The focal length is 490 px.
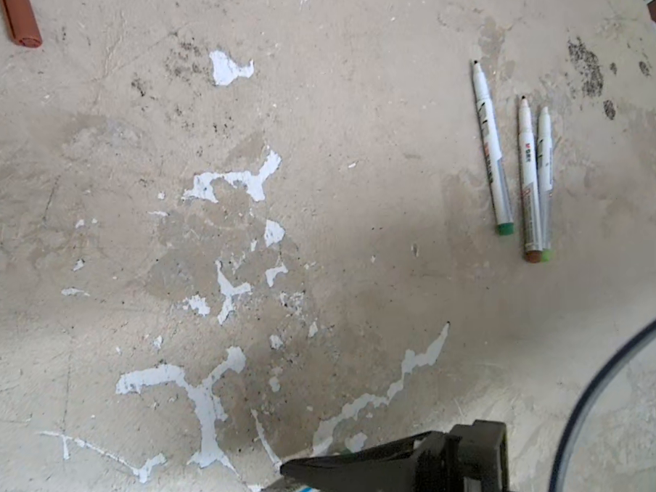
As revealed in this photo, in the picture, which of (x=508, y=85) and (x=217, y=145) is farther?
(x=508, y=85)

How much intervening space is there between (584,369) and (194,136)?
1.162 ft

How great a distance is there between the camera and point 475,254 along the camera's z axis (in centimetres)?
39.1

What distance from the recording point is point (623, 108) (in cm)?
55.5

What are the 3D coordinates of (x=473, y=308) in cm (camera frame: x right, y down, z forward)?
(9.8, 4.2, 37.9)

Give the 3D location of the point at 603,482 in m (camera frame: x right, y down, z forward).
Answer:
(0.203, 0.171, 0.427)

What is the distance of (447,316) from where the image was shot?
0.362 meters

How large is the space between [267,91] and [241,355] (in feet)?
0.502

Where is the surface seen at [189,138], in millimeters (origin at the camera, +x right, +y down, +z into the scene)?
(-80, -57, 268)

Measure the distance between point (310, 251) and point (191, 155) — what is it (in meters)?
0.090

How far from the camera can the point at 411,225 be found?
358mm

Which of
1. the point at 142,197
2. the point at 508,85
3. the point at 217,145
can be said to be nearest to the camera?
the point at 142,197

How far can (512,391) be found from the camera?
386 millimetres

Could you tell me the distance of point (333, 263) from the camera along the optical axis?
0.313 meters

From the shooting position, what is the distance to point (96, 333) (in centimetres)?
22.0

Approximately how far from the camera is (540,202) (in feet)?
1.433

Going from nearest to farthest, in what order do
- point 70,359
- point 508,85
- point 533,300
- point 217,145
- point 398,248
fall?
point 70,359, point 217,145, point 398,248, point 533,300, point 508,85

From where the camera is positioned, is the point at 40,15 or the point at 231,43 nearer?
the point at 40,15

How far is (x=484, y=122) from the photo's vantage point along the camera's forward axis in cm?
41.6

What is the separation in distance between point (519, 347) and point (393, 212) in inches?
5.55

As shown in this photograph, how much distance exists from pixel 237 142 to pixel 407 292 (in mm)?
147

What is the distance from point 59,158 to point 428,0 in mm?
315
